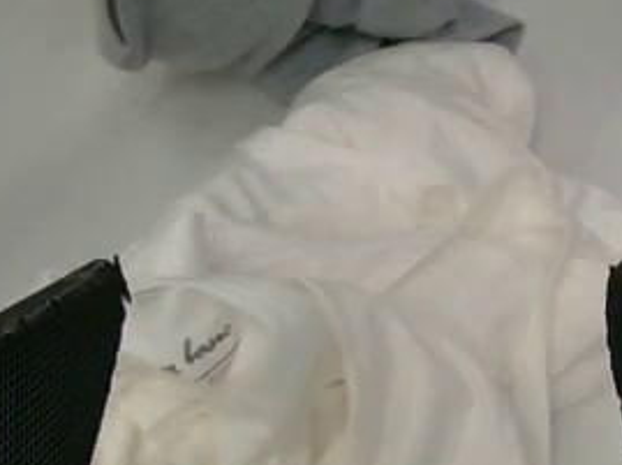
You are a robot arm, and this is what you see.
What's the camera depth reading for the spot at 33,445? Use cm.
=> Close to 11.6 cm.
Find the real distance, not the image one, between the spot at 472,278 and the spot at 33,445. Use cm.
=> My estimate is 31.9 cm.
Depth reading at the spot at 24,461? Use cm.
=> The camera is 11.4 cm from the spot at 24,461.
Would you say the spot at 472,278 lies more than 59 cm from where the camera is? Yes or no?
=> No
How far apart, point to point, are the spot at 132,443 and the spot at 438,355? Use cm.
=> About 13.0 cm, straight-line.
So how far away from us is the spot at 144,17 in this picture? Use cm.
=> Approximately 46.7 cm.
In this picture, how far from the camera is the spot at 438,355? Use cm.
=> About 38.5 cm from the camera.
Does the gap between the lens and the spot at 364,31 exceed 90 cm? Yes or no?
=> No
